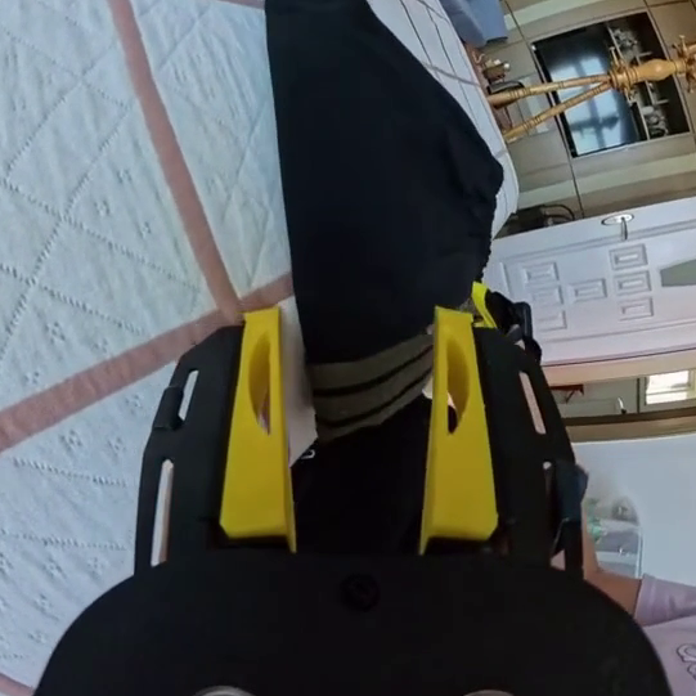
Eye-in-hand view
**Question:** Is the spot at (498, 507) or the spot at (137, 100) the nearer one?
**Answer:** spot at (498, 507)

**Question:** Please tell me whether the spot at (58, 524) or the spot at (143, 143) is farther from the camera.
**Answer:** spot at (143, 143)

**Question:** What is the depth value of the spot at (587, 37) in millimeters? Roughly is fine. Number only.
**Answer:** 2591

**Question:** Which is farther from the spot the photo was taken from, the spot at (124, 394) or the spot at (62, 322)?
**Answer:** spot at (124, 394)

